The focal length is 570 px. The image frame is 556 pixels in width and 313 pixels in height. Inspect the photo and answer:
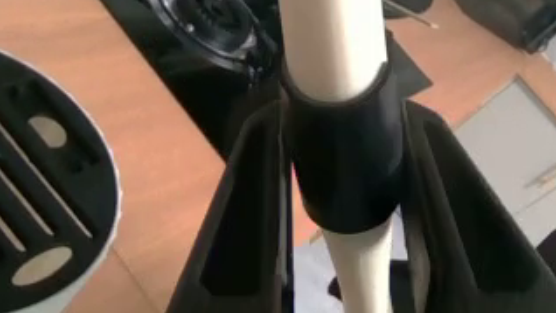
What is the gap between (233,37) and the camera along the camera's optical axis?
2.600 ft

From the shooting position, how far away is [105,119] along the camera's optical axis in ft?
1.822

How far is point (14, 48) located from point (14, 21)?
1.53 inches

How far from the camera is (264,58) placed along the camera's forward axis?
836 millimetres

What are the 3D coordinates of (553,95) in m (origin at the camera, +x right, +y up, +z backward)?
(0.867, 0.192, -1.739)

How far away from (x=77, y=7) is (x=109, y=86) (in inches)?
4.45

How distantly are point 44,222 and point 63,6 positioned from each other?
0.459 metres

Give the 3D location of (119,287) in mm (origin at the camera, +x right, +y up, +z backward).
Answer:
(-127, -105, -459)

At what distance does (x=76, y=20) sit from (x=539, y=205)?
1.520 meters

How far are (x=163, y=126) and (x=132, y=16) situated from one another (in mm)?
168

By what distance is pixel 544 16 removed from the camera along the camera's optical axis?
183.0cm

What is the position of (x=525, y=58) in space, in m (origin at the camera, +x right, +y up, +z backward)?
(0.840, 0.332, -1.878)

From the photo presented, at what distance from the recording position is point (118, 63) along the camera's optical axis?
62.1 cm

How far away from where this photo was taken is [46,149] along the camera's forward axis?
9.54 inches

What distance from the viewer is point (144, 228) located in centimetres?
51.0

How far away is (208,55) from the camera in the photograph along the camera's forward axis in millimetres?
750

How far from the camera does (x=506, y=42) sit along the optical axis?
1.876 m
